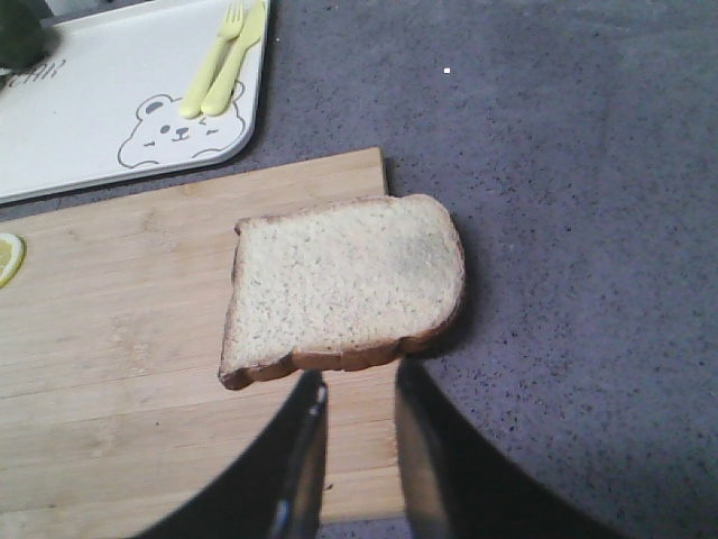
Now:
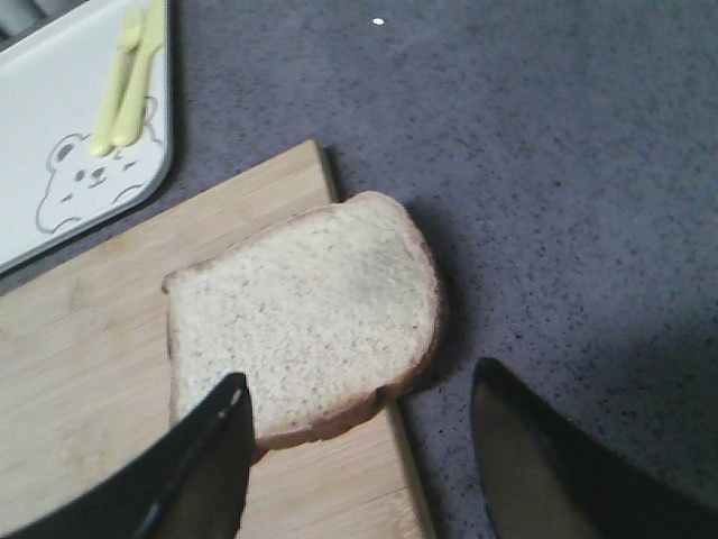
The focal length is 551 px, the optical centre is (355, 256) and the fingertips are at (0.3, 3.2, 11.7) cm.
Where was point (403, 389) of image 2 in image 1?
[420, 345]
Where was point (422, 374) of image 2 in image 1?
[438, 337]
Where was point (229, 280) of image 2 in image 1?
[294, 234]
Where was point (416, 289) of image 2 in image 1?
[446, 273]
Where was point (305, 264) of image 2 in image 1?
[360, 236]
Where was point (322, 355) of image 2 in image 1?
[361, 305]
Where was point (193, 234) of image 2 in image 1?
[263, 196]
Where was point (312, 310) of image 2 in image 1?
[359, 271]
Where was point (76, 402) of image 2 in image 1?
[135, 301]
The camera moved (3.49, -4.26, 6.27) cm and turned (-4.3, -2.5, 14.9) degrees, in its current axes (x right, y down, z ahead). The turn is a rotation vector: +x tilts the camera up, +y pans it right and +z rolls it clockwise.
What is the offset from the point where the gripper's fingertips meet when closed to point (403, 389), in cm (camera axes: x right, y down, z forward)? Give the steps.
Same point in image 1: (420, 345)
Lens distortion: small
Corrected for the turn = (420, 345) rotated by (4.3, 2.5, -14.9) degrees = (459, 281)
Disparity in y = 281 - 389 = -108 px
Pixels from centre = 281 - 256 = 25 px
Depth = (focal length * move down - pixels from centre * move ahead) / disparity = (551 * (-4.26) - 25 * 6.27) / (-108) = (-2347.26 - 156.75) / (-108) = -2504.01 / (-108) = 23.2 cm
Right of the camera = (x - centre x) * depth / focal length = (403 - 355) * 23.2 / 551 = 2.0 cm
Down from the camera = (y - centre y) * depth / focal length = (389 - 256) * 23.2 / 551 = 5.6 cm
Offset = (right, down, depth) - fingertips = (2.0, 5.6, 23.2) - (0.3, 3.2, 11.7) = (1.7, 2.4, 11.5) cm
Between the fingers? no
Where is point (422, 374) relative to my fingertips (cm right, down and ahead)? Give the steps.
Same point in image 1: (438, 337)
Lens distortion: small
Corrected for the turn = (438, 337) rotated by (4.3, 2.5, -14.9) degrees = (475, 269)
Disparity in y = 269 - 374 = -105 px
Pixels from centre = 269 - 256 = 13 px
Depth = (focal length * move down - pixels from centre * move ahead) / disparity = (551 * (-4.26) - 13 * 6.27) / (-105) = (-2347.26 - 81.51) / (-105) = -2428.77 / (-105) = 23.1 cm
Right of the camera = (x - centre x) * depth / focal length = (422 - 355) * 23.1 / 551 = 2.8 cm
Down from the camera = (y - centre y) * depth / focal length = (374 - 256) * 23.1 / 551 = 4.9 cm
Offset = (right, down, depth) - fingertips = (2.8, 4.9, 23.1) - (0.3, 3.2, 11.7) = (2.5, 1.7, 11.4) cm
Between the fingers? no
